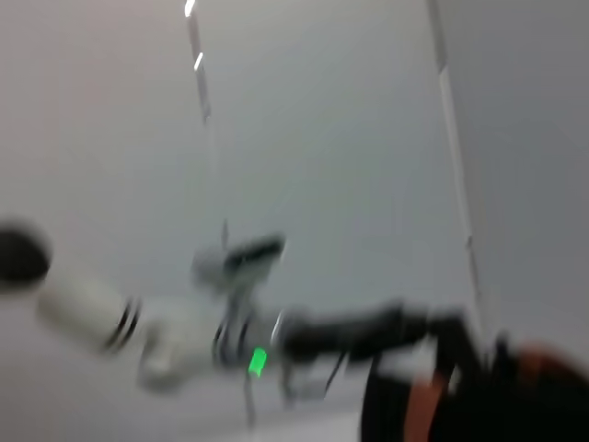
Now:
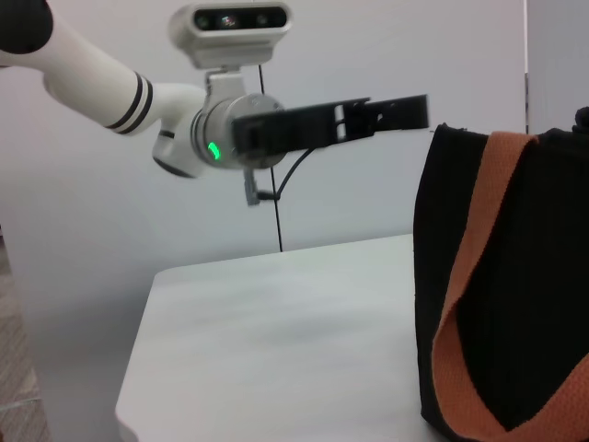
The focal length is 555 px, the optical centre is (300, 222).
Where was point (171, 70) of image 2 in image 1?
[144, 270]
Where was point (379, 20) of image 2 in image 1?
[336, 219]
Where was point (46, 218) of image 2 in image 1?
[12, 419]
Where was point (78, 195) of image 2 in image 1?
[45, 394]
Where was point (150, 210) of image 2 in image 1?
[117, 406]
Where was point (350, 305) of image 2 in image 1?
out of view
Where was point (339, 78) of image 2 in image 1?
[302, 270]
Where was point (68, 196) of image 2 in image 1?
[35, 396]
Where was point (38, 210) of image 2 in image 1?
[4, 411]
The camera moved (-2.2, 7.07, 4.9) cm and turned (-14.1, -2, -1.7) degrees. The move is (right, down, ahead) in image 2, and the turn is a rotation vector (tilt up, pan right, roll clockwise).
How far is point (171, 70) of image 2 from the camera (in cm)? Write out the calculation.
Match in image 1: (144, 270)
Lens distortion: small
Corrected for the turn = (144, 270) rotated by (14.1, 2, 1.7) degrees = (164, 128)
Shift in y = 128 − 70 = 58 px
Pixels from centre = 128 − 222 = -94 px
Depth = (focal length × move down − pixels from centre × move ahead) ÷ shift = (555 × 7.07 − (-94) × 4.9) ÷ 58 = (3923.85 − (-460.6)) ÷ 58 = 4384.45 ÷ 58 = 75.6 cm
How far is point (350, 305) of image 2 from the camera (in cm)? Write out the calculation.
Match in image 1: out of view, so can't triangulate
Depth by eye ≈ 63.6 cm
